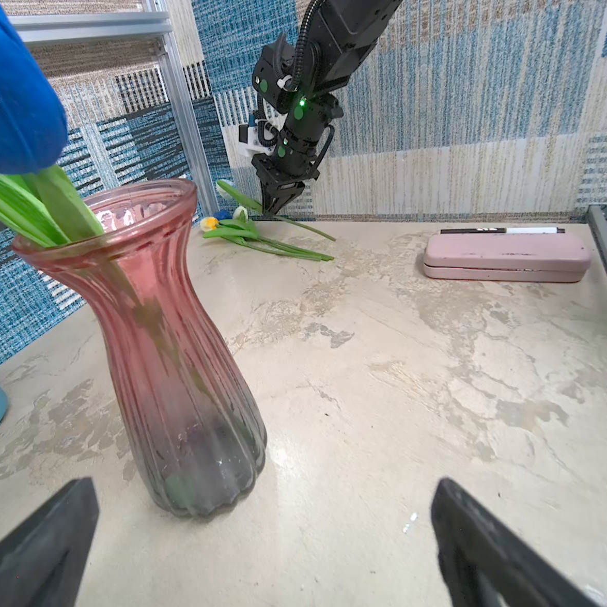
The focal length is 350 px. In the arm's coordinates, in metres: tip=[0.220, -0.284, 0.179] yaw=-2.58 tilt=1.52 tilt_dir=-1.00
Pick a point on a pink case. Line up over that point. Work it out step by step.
Pink case: at (460, 254)
Spot straight below the gripper: below the picture
Offset right in the picture: about 0.235 m
Offset up in the picture: about 0.346 m
Picture right, in the arm's axes = (cos(yaw), sin(yaw)) = (cos(-2.58), sin(-2.58)) = (-0.846, -0.533)
Picture up, in the arm's axes = (-sin(yaw), cos(yaw)) = (0.533, -0.846)
Move = offset right * picture right + offset up * picture up = 0.235 * (-0.846, -0.533) + 0.346 * (0.533, -0.846) = (-0.014, -0.418) m
New position = tip + move = (0.220, -0.284) + (-0.014, -0.418) = (0.206, -0.702) m
Length of the move = sqrt((-0.014)^2 + (-0.418)^2) = 0.418 m
Lined up before the move (within 0.02 m)? 0.418 >= 0.02, so no
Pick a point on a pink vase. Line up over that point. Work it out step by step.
Pink vase: at (191, 418)
Spot straight below the gripper: below the picture
Offset right in the picture: about -0.059 m
Offset up in the picture: about 0.105 m
Picture right, in the arm's axes = (cos(yaw), sin(yaw)) = (cos(-2.58), sin(-2.58)) = (-0.846, -0.533)
Picture up, in the arm's axes = (-sin(yaw), cos(yaw)) = (0.533, -0.846)
Move = offset right * picture right + offset up * picture up = -0.059 * (-0.846, -0.533) + 0.105 * (0.533, -0.846) = (0.106, -0.057) m
New position = tip + move = (0.220, -0.284) + (0.106, -0.057) = (0.326, -0.341) m
Length of the move = sqrt(0.106^2 + (-0.057)^2) = 0.120 m
Lined up before the move (within 0.02 m)? 0.120 >= 0.02, so no
